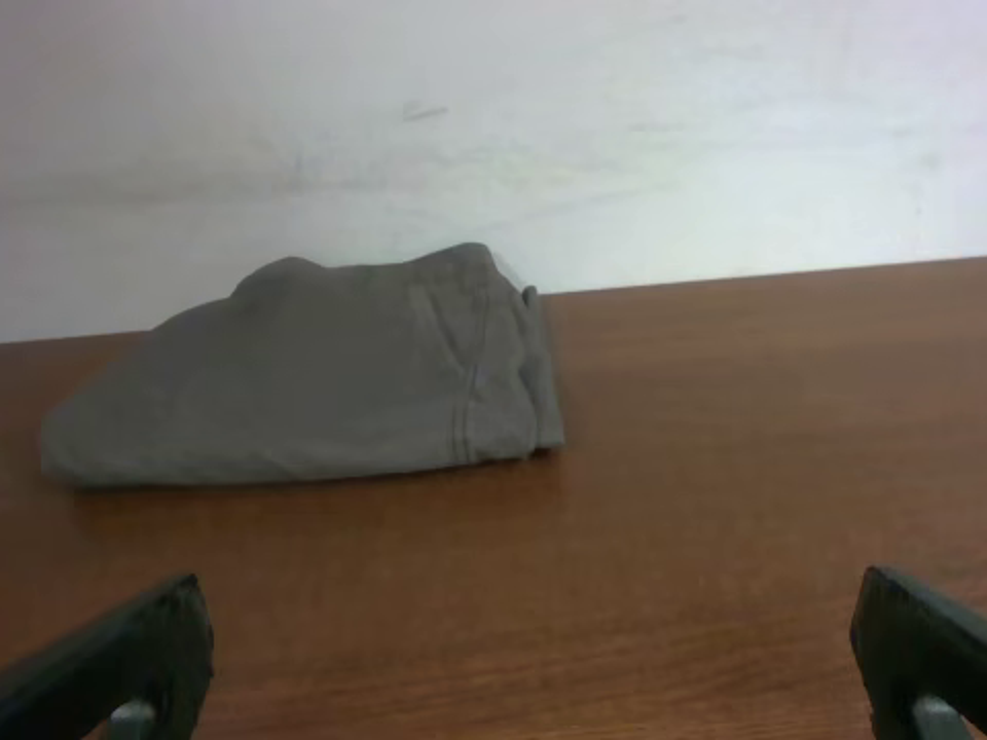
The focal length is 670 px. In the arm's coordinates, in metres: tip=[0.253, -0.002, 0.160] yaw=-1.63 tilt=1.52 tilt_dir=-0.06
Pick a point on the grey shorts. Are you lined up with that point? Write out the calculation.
Grey shorts: pixel (307, 371)
Where the gripper would land, going straight down: below the picture
Gap right in the picture ≈ -0.166 m
Gap up in the picture ≈ 0.338 m
Picture right, in the arm's axes = (cos(yaw), sin(yaw)) = (cos(-1.63), sin(-1.63)) = (-0.059, -0.998)
Picture up, in the arm's axes = (-sin(yaw), cos(yaw)) = (0.998, -0.059)
Move = gap right × picture right + gap up × picture up = -0.166 × (-0.059, -0.998) + 0.338 × (0.998, -0.059) = (0.347, 0.146) m
Target = tip + move = (0.253, -0.002) + (0.347, 0.146) = (0.600, 0.144) m
Length of the move = √(0.347² + 0.146²) = 0.376 m
Lined up (within 0.02 m)? 0.376 ≥ 0.02, so no
